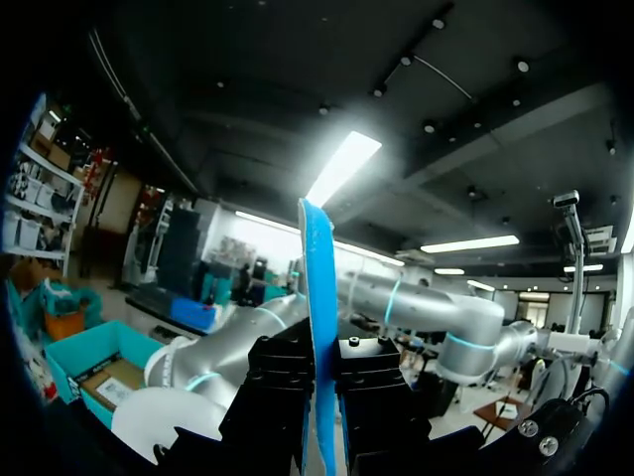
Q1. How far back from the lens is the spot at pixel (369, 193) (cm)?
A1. Approximately 340.0 centimetres.

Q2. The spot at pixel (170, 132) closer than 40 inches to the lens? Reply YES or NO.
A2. NO.

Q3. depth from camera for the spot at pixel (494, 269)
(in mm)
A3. Looks like 4401 millimetres.

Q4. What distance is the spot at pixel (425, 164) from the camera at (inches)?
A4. The depth is 84.1 inches.

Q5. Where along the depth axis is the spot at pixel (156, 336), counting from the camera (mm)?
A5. About 1264 millimetres from the camera.

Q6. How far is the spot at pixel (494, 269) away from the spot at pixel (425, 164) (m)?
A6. Somewhere around 4.801 metres.

